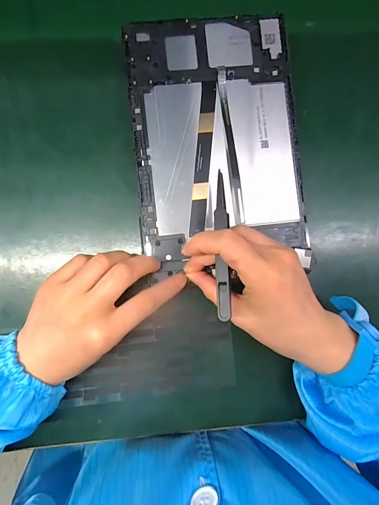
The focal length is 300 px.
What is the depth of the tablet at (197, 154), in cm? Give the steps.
Endpoints: (136, 22), (159, 280)
Physical size: about 23.9 cm
Size in the image = sqrt((159 - 136)^2 + (280 - 22)^2) = 259 px
Depth = focal length * physical size / size in the image = 300 * 23.9 / 259 = 27.7 cm
